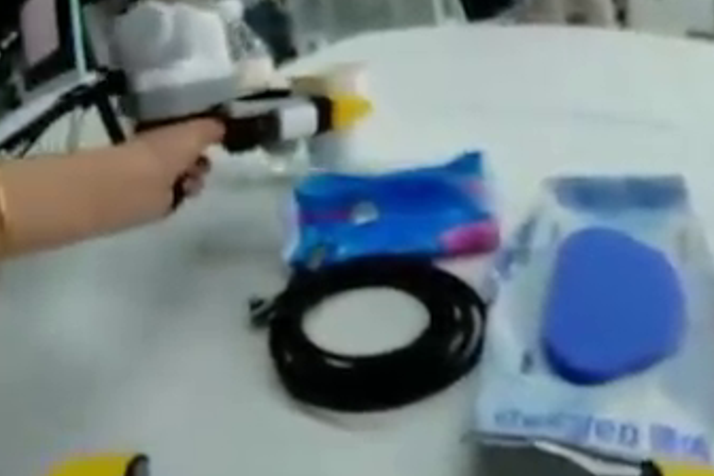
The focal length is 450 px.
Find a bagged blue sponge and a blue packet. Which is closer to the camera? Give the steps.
Bagged blue sponge: at (615, 296), depth ≈ 20.7 cm
Blue packet: at (417, 211), depth ≈ 29.4 cm
Compare the depths: 20.7 < 29.4
Closer to the camera: bagged blue sponge
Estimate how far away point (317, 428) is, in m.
0.195
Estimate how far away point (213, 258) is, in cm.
32.7
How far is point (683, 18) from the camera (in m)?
2.115
